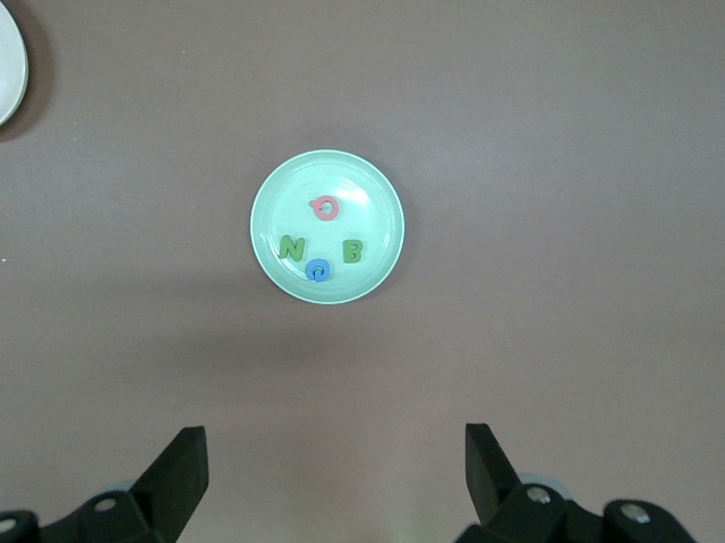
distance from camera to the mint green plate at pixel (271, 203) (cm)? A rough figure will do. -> About 57 cm
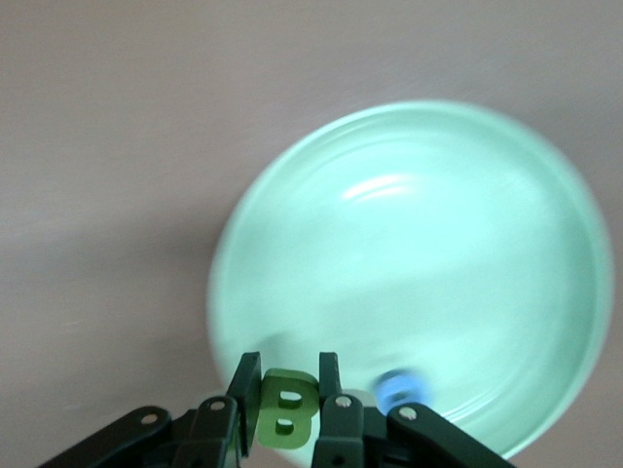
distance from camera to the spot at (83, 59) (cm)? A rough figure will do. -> About 19 cm
